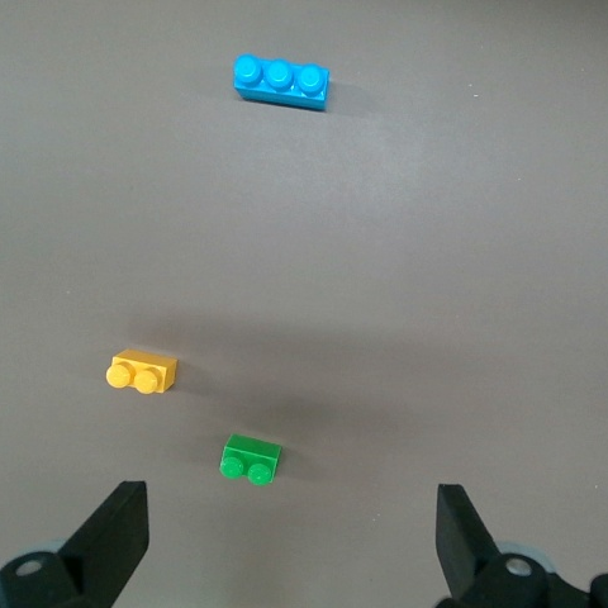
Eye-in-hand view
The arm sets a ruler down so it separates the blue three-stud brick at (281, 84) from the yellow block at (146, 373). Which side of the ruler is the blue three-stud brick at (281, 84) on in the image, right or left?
right

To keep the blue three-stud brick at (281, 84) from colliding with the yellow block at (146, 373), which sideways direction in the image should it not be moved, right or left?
left

